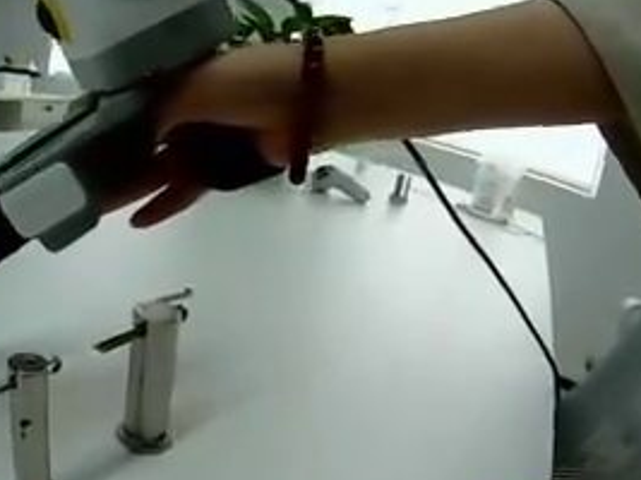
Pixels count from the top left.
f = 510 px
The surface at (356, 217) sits 860 millimeters from the camera.
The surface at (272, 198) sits 842 millimeters from the camera.
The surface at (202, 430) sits 224 millimeters from the camera.
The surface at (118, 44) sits 168 millimeters from the camera.
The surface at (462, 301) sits 541 millimeters from the camera.
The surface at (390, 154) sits 2608 millimeters from the camera.
